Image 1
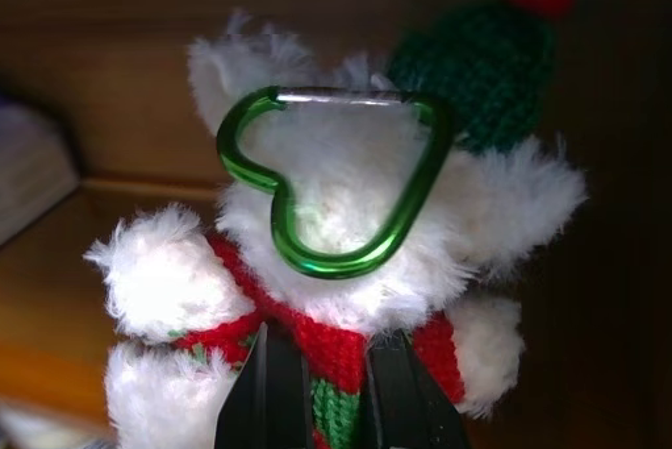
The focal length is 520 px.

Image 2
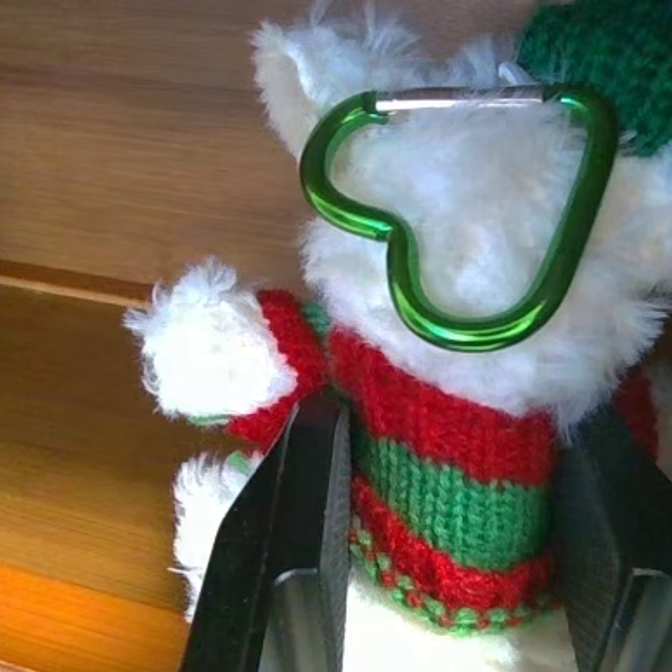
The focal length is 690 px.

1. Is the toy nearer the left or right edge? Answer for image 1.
left
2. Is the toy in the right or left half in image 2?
right
